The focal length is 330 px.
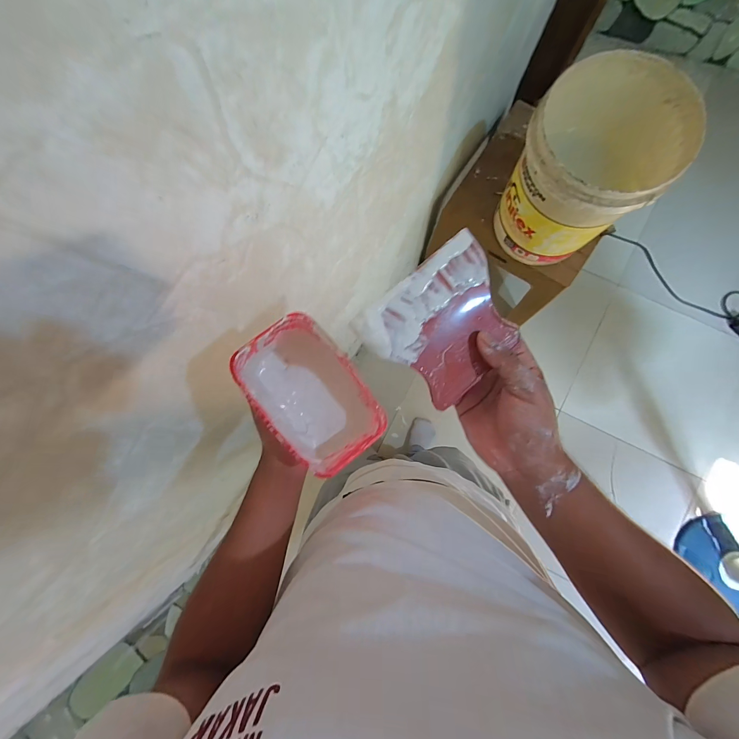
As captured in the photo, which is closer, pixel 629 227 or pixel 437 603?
pixel 437 603

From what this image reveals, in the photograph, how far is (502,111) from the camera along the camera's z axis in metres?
1.04

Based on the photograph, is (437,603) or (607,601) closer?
(437,603)

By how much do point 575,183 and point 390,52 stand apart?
433 millimetres

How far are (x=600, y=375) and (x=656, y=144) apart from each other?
0.91 m

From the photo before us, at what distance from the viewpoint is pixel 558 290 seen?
1.02m

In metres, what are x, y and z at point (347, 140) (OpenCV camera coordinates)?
(-0.030, -0.315, 0.450)

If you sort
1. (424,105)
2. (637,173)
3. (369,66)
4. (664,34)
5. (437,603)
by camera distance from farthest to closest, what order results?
(664,34) > (637,173) > (424,105) > (369,66) > (437,603)

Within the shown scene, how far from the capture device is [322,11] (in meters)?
0.30

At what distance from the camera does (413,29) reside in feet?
1.41

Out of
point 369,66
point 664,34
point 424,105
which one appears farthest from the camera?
point 664,34

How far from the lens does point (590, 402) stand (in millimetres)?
1411

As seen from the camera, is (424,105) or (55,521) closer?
(55,521)

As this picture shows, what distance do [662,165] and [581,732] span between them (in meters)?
0.97

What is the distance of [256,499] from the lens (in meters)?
0.38

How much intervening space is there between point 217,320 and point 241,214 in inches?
5.90

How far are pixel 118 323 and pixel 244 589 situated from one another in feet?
0.99

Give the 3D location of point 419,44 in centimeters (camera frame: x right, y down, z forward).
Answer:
(7.0, -45.7, 46.1)

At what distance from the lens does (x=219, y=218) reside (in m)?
0.34

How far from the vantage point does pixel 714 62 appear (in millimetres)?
1361

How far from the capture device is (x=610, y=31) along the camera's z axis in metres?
1.40

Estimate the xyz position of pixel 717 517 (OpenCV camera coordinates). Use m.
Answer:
(1.421, 0.605, 1.337)

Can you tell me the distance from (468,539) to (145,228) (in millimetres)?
400
